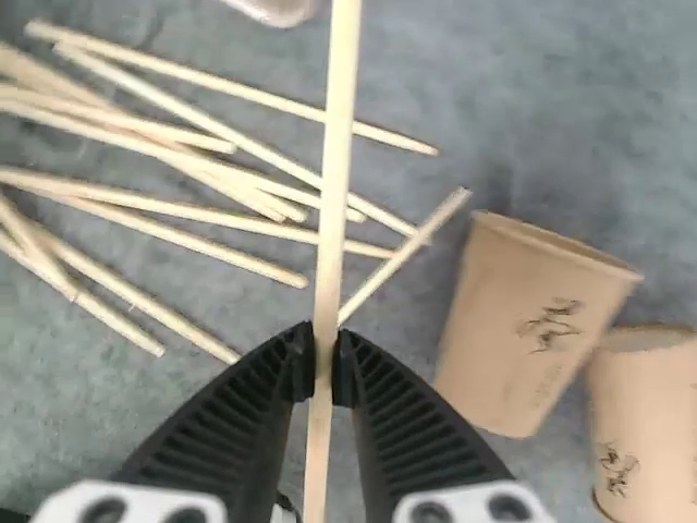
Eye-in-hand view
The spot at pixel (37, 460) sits 252 millimeters from the camera.
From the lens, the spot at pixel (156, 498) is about 72 millimeters away.
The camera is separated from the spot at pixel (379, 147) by 245 millimeters.
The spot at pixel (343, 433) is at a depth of 263 millimeters.
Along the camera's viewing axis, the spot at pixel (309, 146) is 242 millimeters out.
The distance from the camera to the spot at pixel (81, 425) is 251 millimeters.
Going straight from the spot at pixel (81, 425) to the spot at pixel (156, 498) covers 217 millimeters.
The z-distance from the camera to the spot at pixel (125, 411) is 252 millimeters.
